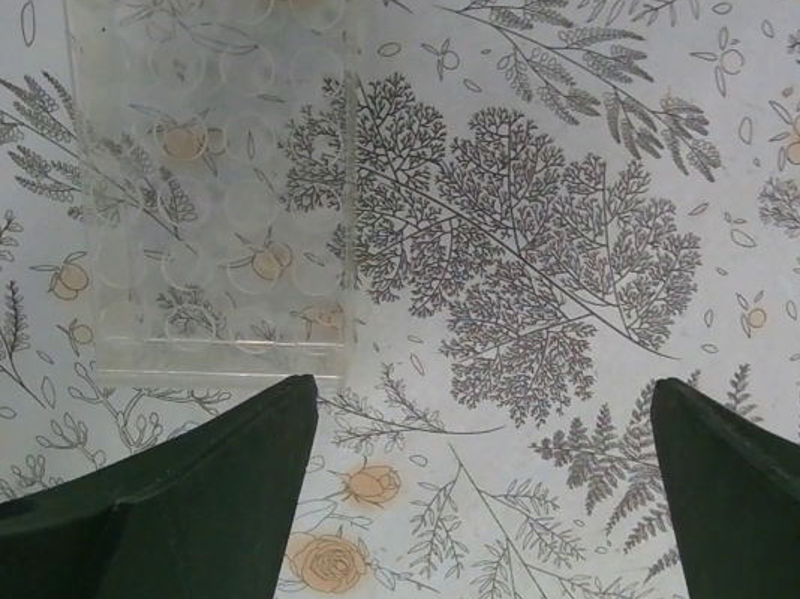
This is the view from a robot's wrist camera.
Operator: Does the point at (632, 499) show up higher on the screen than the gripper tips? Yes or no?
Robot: No.
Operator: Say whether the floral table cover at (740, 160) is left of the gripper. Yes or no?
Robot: No
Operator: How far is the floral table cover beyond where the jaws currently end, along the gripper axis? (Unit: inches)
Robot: 4.3 inches more.
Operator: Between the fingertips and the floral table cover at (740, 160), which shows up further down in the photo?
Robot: The fingertips are further down in the photo.
